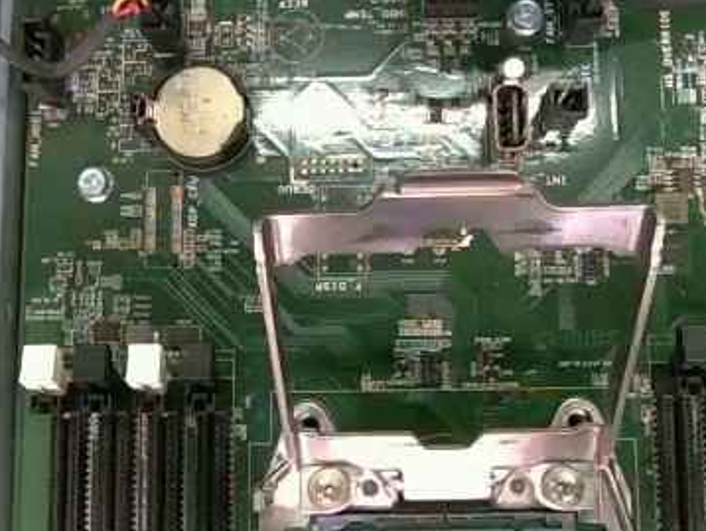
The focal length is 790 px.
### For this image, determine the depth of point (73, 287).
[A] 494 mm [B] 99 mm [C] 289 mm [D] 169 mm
[D]

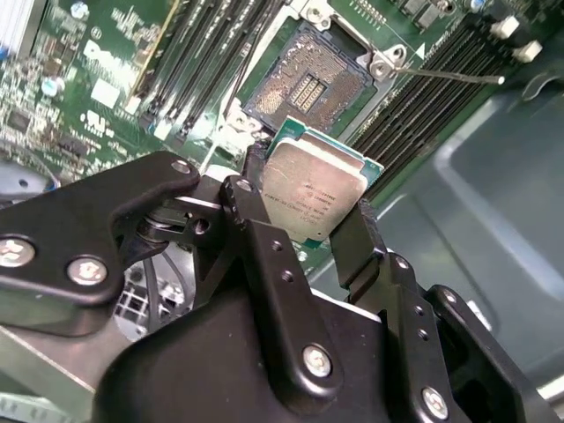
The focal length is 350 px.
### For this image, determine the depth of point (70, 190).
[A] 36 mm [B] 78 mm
[B]

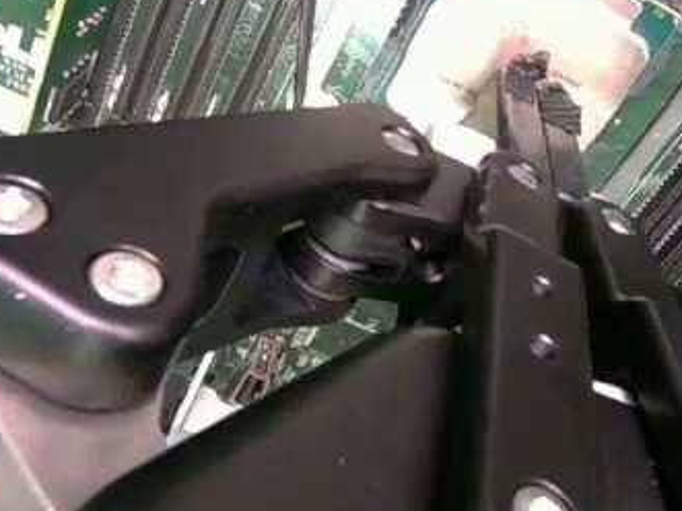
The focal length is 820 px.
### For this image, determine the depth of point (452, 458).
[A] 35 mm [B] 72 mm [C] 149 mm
[B]

